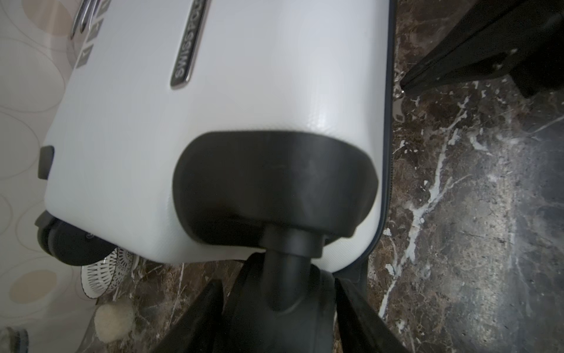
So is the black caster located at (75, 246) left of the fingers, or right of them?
Left.
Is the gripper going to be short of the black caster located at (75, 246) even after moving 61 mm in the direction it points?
Yes.
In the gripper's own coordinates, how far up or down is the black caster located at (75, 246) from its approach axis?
Down by 54 mm.
